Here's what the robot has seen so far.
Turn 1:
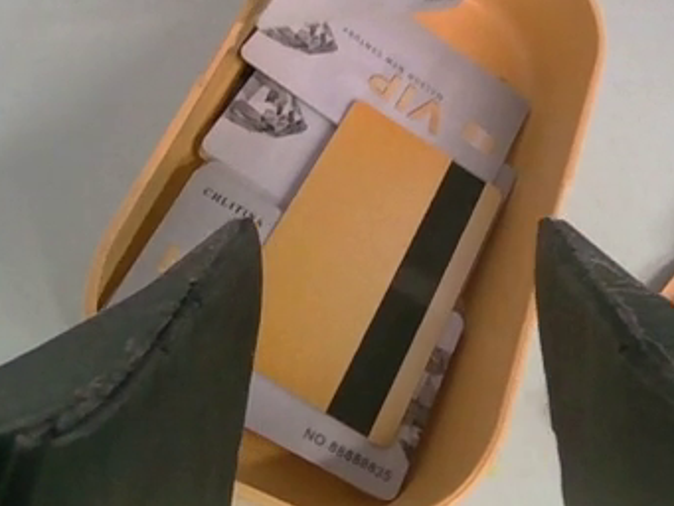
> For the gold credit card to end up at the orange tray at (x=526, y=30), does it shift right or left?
right
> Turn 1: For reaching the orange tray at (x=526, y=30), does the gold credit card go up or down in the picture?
up
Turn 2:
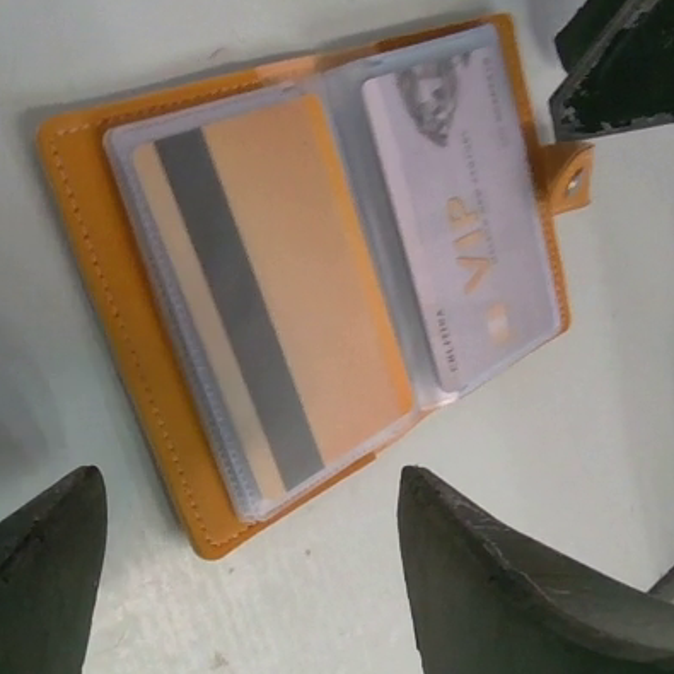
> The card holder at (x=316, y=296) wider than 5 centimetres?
yes
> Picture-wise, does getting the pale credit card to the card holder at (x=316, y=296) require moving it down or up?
down
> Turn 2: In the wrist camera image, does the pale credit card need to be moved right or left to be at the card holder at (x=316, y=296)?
left
